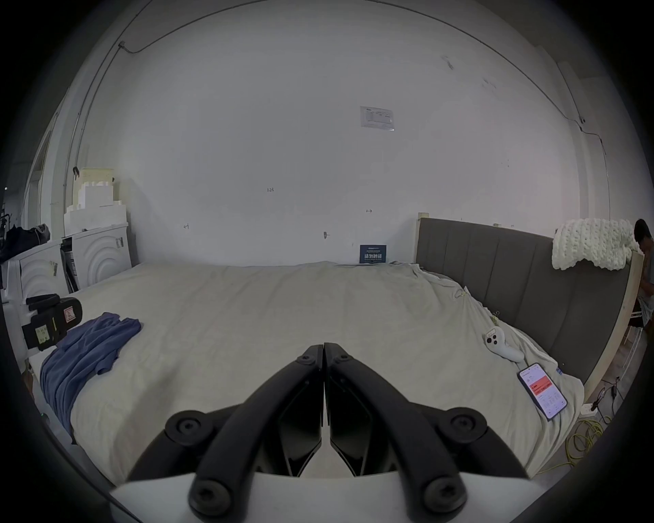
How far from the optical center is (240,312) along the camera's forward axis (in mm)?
575

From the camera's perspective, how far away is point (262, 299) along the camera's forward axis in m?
0.674

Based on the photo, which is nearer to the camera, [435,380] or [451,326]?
[435,380]

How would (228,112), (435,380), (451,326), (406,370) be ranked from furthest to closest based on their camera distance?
(228,112) → (451,326) → (406,370) → (435,380)

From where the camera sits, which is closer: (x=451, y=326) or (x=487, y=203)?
(x=451, y=326)

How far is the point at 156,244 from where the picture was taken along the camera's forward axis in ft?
3.682

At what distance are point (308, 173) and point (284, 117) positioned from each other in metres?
0.416

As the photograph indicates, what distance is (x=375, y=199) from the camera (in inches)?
45.11

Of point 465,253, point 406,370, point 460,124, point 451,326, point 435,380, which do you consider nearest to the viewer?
point 435,380

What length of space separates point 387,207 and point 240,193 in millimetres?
930

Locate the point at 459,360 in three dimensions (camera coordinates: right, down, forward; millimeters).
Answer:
(308, 230, 346)

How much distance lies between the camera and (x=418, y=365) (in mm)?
359

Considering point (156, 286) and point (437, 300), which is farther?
point (156, 286)

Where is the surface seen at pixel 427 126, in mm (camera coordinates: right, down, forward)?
(698, -950, 1018)

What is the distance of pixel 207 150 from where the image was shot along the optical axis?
98.9cm

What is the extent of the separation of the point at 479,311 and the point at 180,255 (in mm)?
1723

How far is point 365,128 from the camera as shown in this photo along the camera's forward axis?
40.34 inches

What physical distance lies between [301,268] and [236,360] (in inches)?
27.86

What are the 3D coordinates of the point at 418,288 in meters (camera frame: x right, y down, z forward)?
(0.372, 0.110, 0.733)

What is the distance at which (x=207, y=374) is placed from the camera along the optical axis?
1.038 feet

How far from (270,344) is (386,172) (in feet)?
3.747

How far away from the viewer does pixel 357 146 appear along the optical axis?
105.6 centimetres

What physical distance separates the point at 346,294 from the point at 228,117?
1.321 metres
